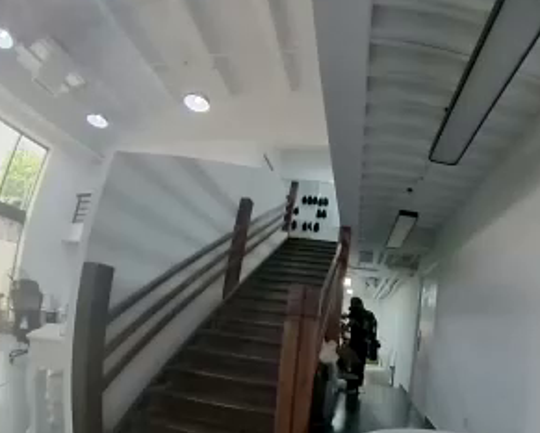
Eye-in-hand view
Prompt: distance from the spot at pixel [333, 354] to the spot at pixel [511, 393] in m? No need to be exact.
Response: Approx. 1.8m

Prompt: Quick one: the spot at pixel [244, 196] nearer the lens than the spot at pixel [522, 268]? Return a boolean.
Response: False

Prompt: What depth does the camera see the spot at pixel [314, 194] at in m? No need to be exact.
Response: Approx. 7.9m

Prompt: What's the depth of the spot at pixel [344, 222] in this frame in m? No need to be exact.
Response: Approx. 3.5m

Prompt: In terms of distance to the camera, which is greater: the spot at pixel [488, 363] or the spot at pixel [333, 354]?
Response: The spot at pixel [333, 354]

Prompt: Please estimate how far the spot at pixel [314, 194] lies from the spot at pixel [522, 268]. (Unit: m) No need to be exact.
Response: Approx. 6.7m

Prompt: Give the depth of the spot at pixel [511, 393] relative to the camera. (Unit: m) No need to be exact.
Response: Approx. 1.0m

